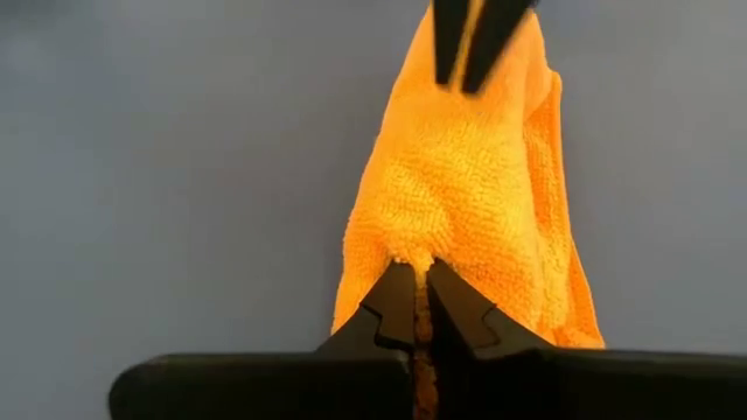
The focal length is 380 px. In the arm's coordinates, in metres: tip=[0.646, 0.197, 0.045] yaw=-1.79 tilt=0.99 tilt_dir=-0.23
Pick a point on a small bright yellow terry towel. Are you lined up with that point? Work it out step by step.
Small bright yellow terry towel: pixel (460, 203)
Where the gripper would land if lowered vertically: (414, 276)
Offset right in the image ~ 0.012 m
Offset up in the image ~ 0.014 m
Image right, in the arm's axes = (cos(yaw), sin(yaw)) = (cos(-1.79), sin(-1.79)) = (-0.217, -0.976)
Image up, in the arm's axes = (-sin(yaw), cos(yaw)) = (0.976, -0.217)
Move = offset right * image right + offset up * image up = 0.012 * (-0.217, -0.976) + 0.014 * (0.976, -0.217) = (0.011, -0.015) m
Goal = tip + move = (0.646, 0.197) + (0.011, -0.015) = (0.657, 0.182) m
Length of the move = sqrt(0.011**2 + (-0.015)**2) = 0.019 m
Lined up (within 0.02 m)? 0.019 < 0.02, so yes
